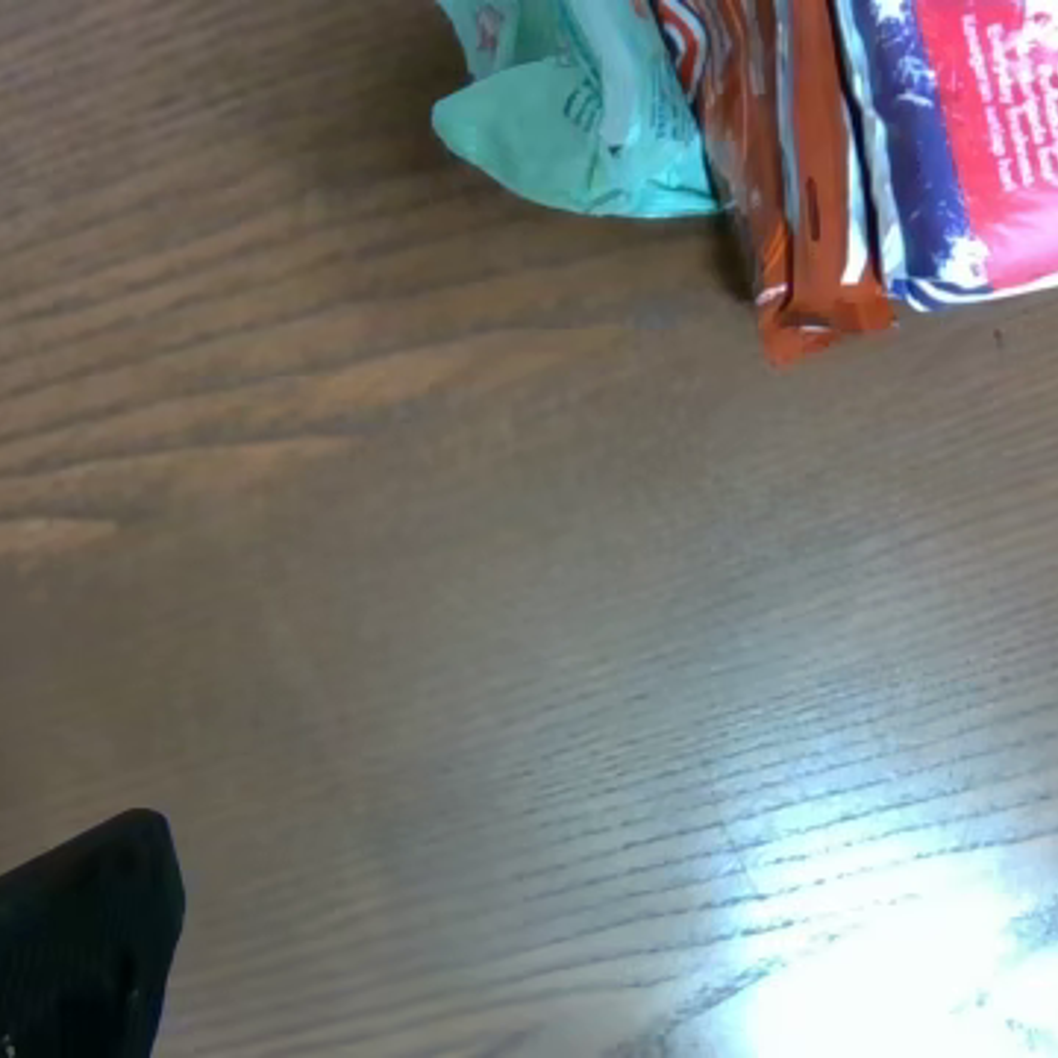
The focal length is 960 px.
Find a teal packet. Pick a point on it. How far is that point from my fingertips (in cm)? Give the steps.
Where the fingertips would meet: pixel (613, 868), depth ≈ 9.5 cm
Teal packet: pixel (568, 121), depth ≈ 22.4 cm
Ahead = object depth − fingertip depth = 22.4 − 9.5 = 12.9 cm
Right of the fingertips ≈ -1.2 cm
Down from the fingertips ≈ -13.0 cm
Total distance = √(ahead² + right² + down²) = √(12.9² + (-1.2)² + (-13.0)²) = 18.4 cm
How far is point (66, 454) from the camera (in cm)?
27.7
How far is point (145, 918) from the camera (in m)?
0.096
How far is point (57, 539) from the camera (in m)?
0.279
